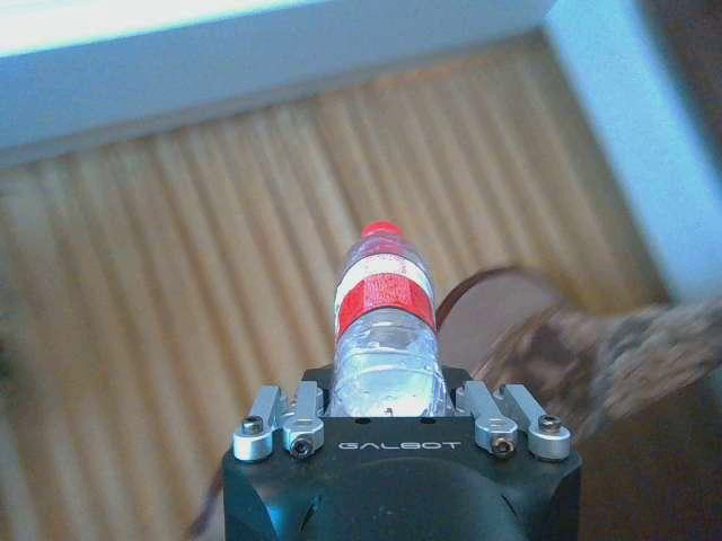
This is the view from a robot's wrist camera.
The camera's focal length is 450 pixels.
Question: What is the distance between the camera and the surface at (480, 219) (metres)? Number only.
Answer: 1.87

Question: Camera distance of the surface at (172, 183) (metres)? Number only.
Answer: 1.64

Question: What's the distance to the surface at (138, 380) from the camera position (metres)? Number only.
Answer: 1.48

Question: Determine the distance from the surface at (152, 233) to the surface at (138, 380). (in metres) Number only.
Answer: 0.51

